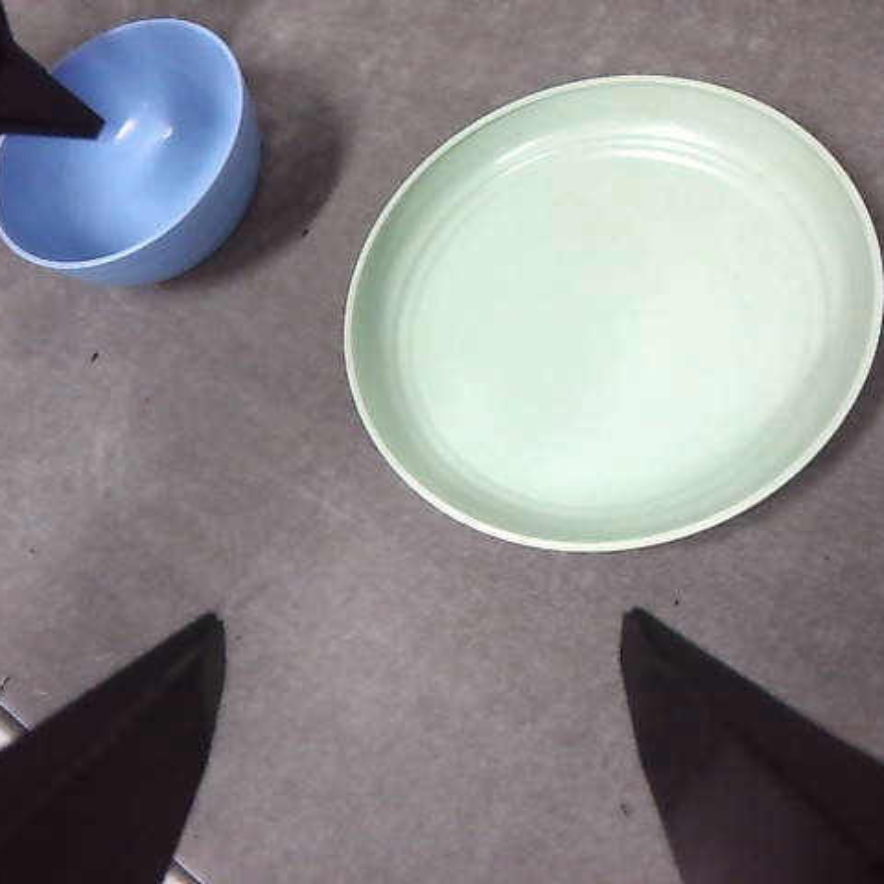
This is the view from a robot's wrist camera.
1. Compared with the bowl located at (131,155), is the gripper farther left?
no
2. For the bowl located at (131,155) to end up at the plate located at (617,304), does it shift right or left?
right
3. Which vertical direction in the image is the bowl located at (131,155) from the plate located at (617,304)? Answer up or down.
up
